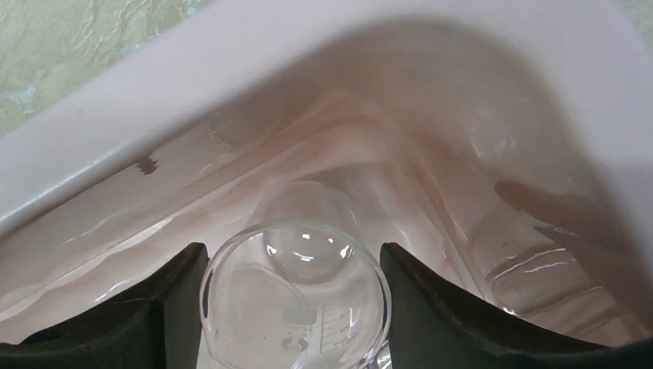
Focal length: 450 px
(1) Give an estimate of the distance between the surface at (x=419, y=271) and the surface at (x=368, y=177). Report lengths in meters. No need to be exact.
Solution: 0.08 m.
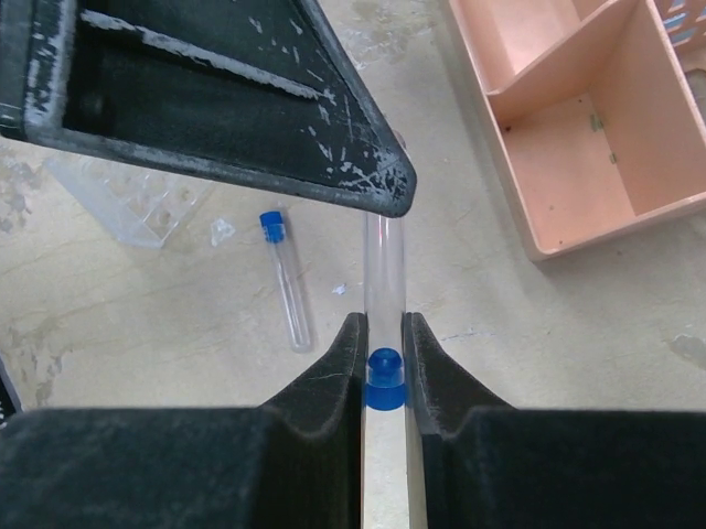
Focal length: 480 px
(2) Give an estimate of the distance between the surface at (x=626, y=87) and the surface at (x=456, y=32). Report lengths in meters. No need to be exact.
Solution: 0.09 m.
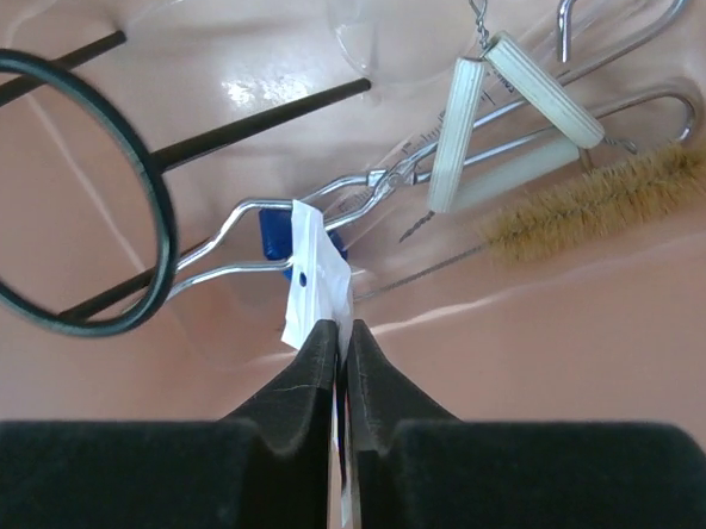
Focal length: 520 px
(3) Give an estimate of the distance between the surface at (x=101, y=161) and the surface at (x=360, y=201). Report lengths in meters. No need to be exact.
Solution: 0.12 m.
